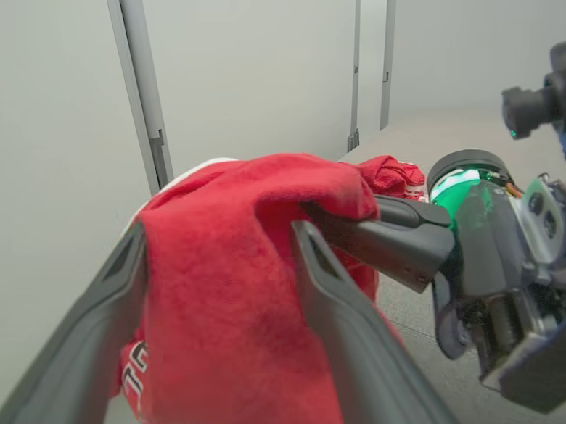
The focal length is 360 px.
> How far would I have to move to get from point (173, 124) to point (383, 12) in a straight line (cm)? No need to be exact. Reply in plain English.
89 cm
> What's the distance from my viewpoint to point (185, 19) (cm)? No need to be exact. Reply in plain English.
It's roughly 66 cm from the lens.
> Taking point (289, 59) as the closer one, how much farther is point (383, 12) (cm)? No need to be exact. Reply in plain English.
Looks like 22 cm.
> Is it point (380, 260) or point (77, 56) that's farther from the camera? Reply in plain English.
Point (77, 56) sits farther back.
